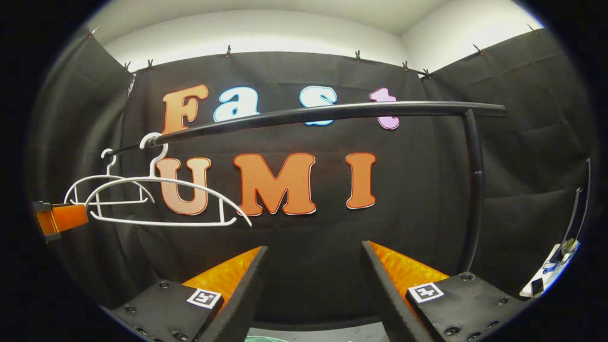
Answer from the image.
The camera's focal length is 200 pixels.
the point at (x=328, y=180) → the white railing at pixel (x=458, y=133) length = white railing not visible
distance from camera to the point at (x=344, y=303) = 35.6 inches
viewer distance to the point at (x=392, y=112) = 7.0 inches
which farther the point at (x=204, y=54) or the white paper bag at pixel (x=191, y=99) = not in view
